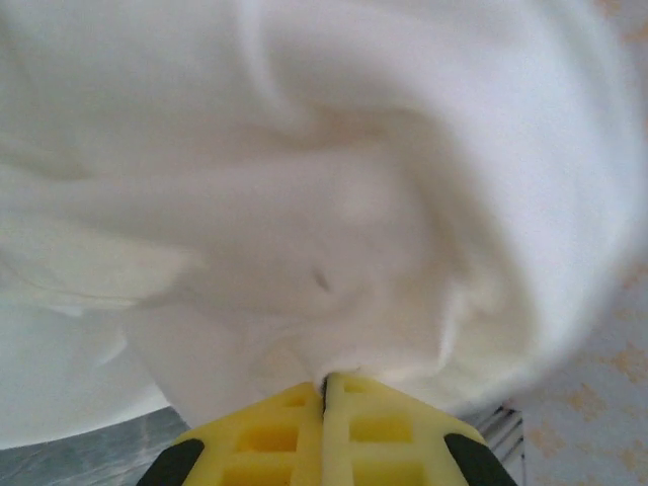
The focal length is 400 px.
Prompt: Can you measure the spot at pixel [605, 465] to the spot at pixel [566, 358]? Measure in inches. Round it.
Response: 6 inches

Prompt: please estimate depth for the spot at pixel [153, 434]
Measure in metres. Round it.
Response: 0.21 metres

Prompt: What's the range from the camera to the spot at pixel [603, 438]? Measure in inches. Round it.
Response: 24 inches

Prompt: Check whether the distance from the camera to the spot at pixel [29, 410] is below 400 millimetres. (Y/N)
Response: Y

